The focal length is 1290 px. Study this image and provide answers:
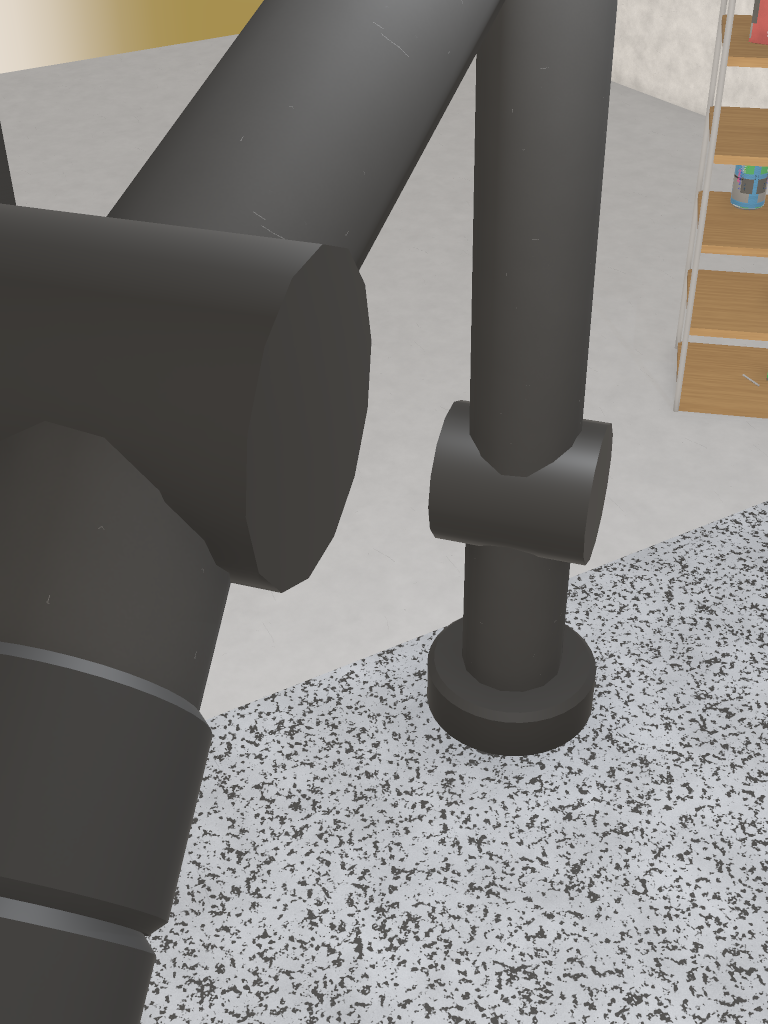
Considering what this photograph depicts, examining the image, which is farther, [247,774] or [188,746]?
[247,774]

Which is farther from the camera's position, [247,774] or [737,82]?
[737,82]

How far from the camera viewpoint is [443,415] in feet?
8.638

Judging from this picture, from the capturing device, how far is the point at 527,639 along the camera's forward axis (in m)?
0.723

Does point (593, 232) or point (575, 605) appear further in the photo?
point (575, 605)

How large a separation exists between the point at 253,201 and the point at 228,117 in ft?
0.093

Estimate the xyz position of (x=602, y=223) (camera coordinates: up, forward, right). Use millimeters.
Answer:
(762, 3407, 577)

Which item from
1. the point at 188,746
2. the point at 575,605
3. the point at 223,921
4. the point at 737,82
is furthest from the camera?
the point at 737,82

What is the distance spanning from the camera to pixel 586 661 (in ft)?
2.516

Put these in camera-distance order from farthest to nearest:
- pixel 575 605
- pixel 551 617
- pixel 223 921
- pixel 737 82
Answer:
1. pixel 737 82
2. pixel 575 605
3. pixel 551 617
4. pixel 223 921

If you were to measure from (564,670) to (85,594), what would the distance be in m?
0.546

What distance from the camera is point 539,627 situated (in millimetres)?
722

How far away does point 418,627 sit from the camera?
2.100 metres

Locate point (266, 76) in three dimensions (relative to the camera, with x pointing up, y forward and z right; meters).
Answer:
(0.106, 0.314, -0.029)

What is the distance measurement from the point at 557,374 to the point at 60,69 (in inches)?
172.67

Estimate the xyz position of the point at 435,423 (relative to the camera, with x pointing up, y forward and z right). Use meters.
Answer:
(0.179, 2.608, 0.104)

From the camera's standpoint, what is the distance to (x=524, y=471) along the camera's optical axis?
0.656 meters

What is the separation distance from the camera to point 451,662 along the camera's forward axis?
768mm

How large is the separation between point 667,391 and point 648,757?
2.035 m

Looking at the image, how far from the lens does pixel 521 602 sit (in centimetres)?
70.8

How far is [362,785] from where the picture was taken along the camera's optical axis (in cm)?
73.7

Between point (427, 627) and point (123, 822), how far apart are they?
1.873 metres

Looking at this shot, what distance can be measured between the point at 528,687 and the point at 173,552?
51.4cm
